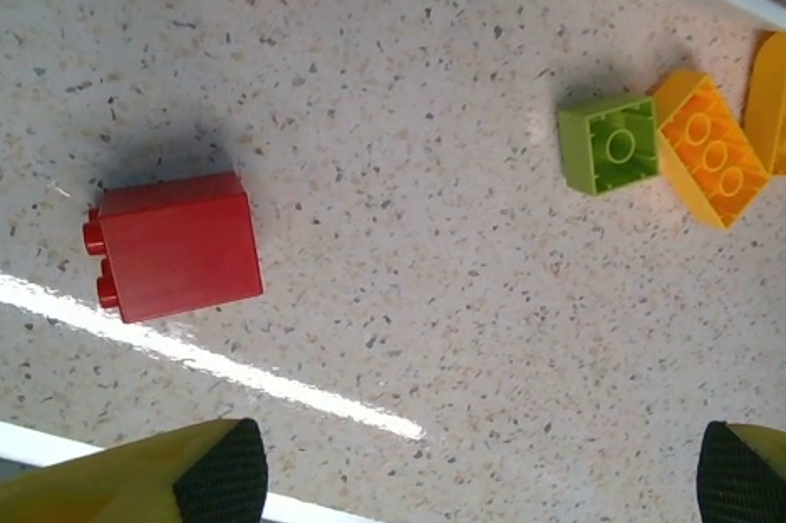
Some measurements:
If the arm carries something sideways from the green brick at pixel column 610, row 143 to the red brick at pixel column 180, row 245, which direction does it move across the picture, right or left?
left
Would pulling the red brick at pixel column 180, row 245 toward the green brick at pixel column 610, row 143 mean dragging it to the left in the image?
no
